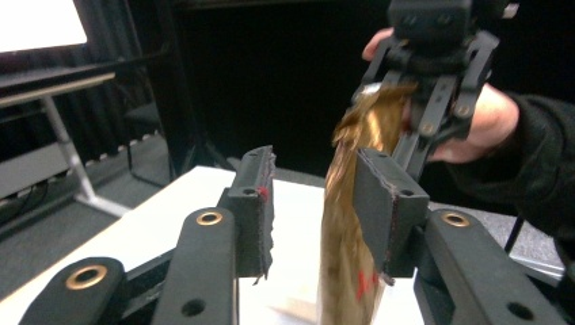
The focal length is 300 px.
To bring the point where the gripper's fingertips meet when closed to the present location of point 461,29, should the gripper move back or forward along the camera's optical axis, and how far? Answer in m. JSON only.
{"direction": "forward", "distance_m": 0.063}

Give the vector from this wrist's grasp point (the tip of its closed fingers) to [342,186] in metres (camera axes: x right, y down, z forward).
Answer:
(0.014, 0.003, 0.016)

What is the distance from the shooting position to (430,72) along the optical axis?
189 millimetres

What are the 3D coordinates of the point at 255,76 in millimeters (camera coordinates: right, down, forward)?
(-141, -382, 1300)

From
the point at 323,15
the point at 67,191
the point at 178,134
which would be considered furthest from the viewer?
the point at 67,191

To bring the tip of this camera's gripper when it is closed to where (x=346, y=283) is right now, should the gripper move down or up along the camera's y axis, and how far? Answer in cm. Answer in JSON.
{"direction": "down", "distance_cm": 5.0}

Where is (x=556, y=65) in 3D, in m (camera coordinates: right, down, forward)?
(0.698, -0.253, 0.759)

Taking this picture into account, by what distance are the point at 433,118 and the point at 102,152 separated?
2.499 m

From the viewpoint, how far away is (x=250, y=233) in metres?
0.079

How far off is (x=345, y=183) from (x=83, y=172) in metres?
1.855

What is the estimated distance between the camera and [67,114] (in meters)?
1.943

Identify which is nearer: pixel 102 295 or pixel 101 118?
pixel 102 295

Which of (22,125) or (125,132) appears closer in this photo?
(22,125)

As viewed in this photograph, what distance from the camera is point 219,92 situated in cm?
144.9

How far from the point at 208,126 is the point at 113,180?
81.9 cm

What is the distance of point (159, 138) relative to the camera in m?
2.472

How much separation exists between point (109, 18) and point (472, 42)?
8.339ft

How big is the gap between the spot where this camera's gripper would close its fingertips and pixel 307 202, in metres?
0.326

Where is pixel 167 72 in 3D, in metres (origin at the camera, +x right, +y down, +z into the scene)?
(-0.562, -0.424, 1.373)

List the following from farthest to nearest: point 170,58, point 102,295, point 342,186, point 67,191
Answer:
point 67,191 > point 170,58 > point 342,186 > point 102,295

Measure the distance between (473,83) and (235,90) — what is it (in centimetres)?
130.6

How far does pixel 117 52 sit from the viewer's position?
2173 mm

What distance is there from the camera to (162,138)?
247.0 cm

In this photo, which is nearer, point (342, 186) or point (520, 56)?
point (342, 186)

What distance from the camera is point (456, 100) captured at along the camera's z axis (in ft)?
0.571

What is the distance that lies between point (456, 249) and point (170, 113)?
5.110ft

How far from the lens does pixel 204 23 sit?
4.332 feet
